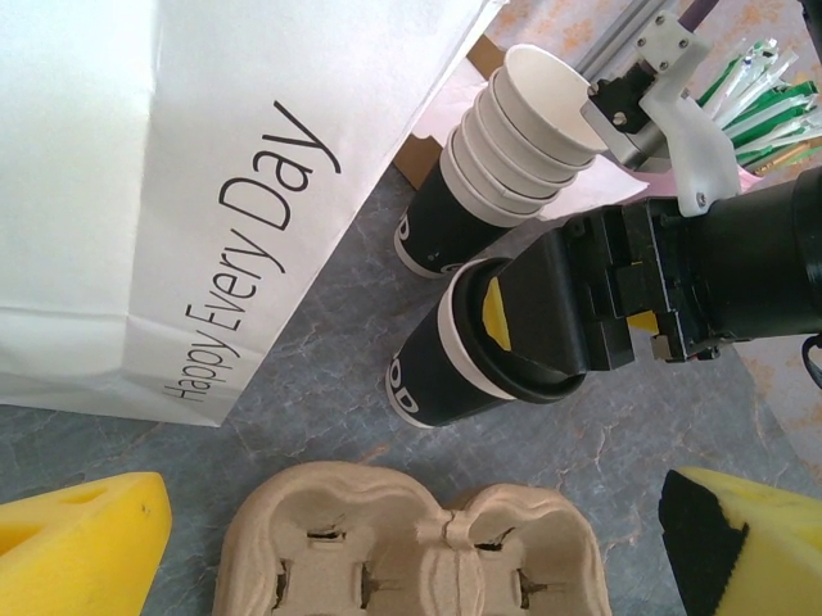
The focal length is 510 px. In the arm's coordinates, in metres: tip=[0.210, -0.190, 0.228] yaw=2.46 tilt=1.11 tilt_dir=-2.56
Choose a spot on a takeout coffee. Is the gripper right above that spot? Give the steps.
Takeout coffee: at (452, 375)
Spot straight below the gripper: (217, 573)
Error right in the image ≈ 0.099 m
Error up in the image ≈ 0.100 m
Image right, in the arm's axes = (cos(yaw), sin(yaw)) = (cos(2.46), sin(2.46)) = (-0.777, 0.630)
Image up, in the arm's axes = (-sin(yaw), cos(yaw)) = (-0.630, -0.777)
Move = error right * image right + error up * image up = 0.099 * (-0.777, 0.630) + 0.100 * (-0.630, -0.777) = (-0.140, -0.015) m
Target = tip + move = (0.210, -0.190) + (-0.140, -0.015) = (0.070, -0.205) m
Length of the move = sqrt((-0.140)^2 + (-0.015)^2) = 0.141 m
Lined up (within 0.02 m)? 0.141 >= 0.02, so no
